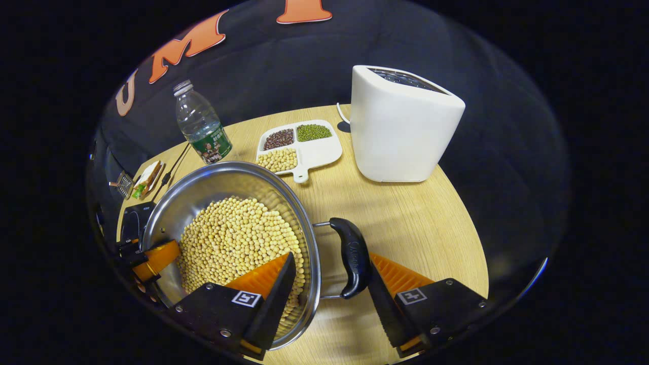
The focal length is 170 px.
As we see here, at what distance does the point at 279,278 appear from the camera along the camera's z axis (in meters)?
0.10

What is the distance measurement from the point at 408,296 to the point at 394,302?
0.01 metres

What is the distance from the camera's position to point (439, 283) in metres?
0.06

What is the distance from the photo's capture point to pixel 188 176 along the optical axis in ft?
0.57

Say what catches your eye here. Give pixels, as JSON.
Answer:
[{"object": "pot", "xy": [213, 177]}, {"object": "wooden table", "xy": [421, 228]}, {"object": "white toaster", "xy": [401, 126]}]

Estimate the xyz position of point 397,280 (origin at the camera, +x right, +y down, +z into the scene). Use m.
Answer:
(0.050, 0.060, 0.088)

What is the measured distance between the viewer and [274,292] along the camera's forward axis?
0.08 m

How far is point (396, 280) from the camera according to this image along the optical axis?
8.7cm

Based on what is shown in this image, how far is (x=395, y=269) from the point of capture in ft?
0.33

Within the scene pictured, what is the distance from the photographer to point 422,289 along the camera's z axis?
0.06 metres

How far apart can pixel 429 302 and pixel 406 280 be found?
35mm

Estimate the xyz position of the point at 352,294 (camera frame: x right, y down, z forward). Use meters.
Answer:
(0.024, 0.085, 0.108)

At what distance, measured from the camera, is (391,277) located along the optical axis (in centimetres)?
9.3

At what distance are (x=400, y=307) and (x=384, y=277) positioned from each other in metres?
0.04
